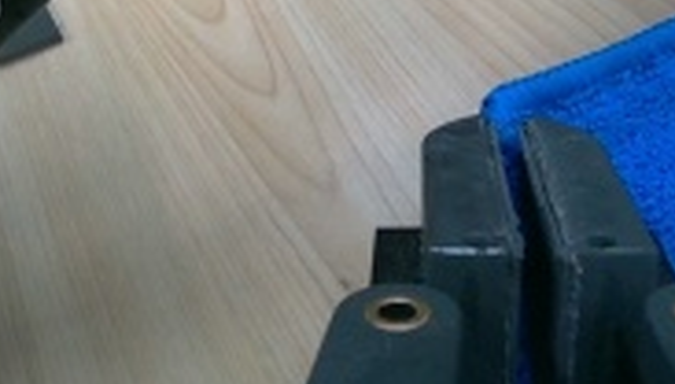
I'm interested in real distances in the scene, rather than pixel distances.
Judging from the image, how far is the point at (x=97, y=304) from the point at (x=20, y=42)? Round it.
11 cm.
How far away from the viewer does the point at (x=392, y=367) sit? Round it.
6 cm.
At what distance from the camera does the point at (x=112, y=138) appear? Round it.
23 cm.
How far is the point at (x=326, y=160) from me, looking through this camera? Round it.
22 cm.
Which is the far one, the point at (x=57, y=35) or the point at (x=97, y=304)?
The point at (x=57, y=35).
